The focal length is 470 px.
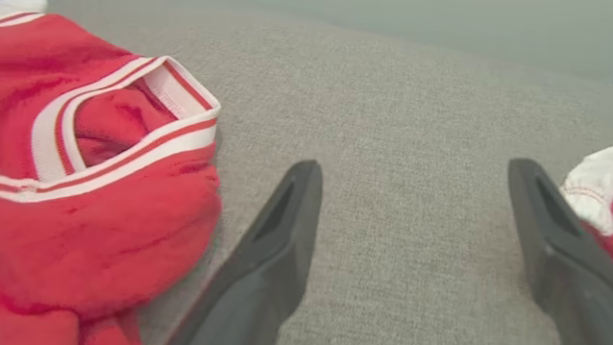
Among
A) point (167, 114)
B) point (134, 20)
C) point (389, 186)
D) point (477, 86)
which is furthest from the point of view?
point (134, 20)

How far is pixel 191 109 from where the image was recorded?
0.26 m

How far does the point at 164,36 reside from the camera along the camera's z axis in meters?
0.34

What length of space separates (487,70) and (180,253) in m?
0.28

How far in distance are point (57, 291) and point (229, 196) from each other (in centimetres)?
8.6

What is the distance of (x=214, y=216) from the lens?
0.19m

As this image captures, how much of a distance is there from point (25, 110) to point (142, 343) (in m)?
0.12

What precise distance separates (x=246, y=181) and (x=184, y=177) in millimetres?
47

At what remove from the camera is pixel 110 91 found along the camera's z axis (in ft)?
0.77

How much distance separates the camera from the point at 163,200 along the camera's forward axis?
175 millimetres

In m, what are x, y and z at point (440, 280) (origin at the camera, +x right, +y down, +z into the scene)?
(0.055, 0.045, 0.193)

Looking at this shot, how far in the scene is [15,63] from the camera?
238 mm

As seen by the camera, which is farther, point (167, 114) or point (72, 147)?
point (167, 114)

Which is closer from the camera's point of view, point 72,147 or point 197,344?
point 197,344

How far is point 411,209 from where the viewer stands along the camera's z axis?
0.727 feet

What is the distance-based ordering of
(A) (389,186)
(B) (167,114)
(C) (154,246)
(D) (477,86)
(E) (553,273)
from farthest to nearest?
(D) (477,86) → (B) (167,114) → (A) (389,186) → (C) (154,246) → (E) (553,273)

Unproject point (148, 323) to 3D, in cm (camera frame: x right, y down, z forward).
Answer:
(-5.2, 5.1, 18.0)

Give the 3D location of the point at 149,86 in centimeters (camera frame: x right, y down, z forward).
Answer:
(-7.8, -4.5, 26.3)

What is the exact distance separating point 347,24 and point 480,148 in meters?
0.47

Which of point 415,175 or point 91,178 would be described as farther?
point 415,175

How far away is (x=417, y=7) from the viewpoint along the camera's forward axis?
2.098ft

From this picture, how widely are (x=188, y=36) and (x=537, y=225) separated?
0.31 metres

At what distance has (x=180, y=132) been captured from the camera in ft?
0.72
